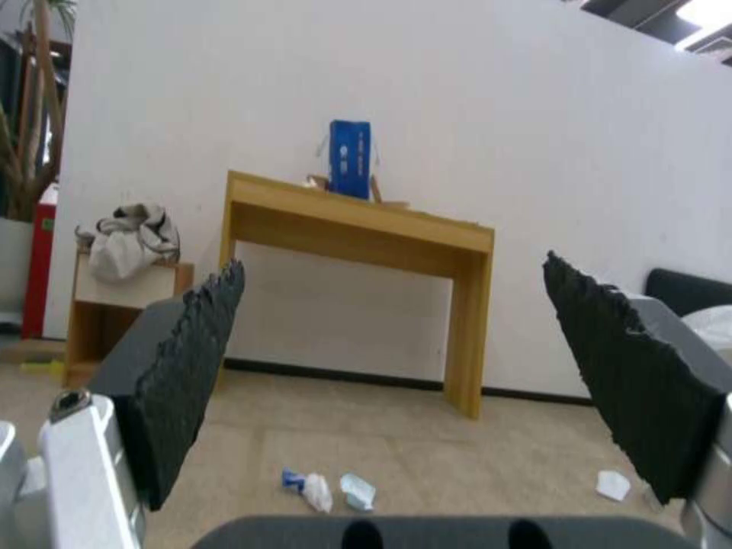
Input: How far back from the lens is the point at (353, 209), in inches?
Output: 72.3 in
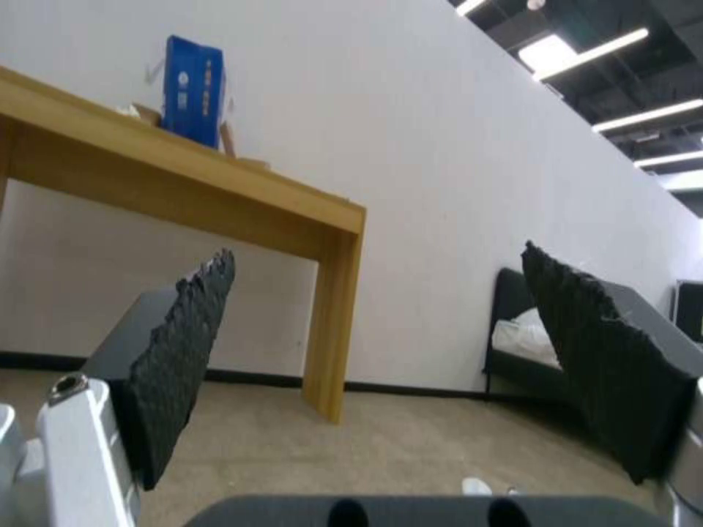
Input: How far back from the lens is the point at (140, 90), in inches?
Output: 63.0 in
